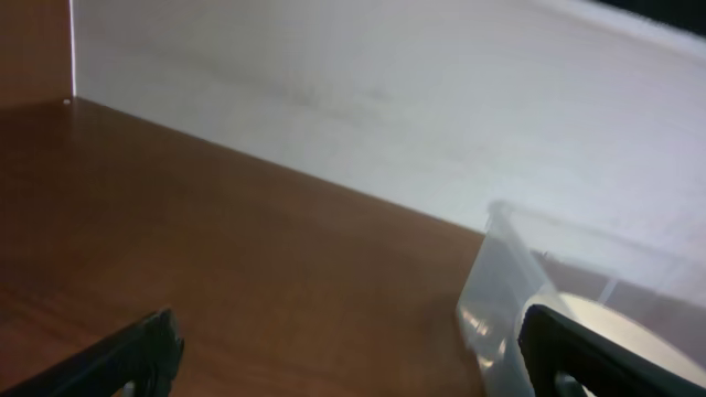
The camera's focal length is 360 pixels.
Prompt: Give the lateral move that would center the gripper on the container at (527, 254). Use inches. Count right as positive.
Response: 5.9

Prompt: Is the gripper going to be short of the container at (527, 254) even after moving 10in in the direction it points?
Response: No.

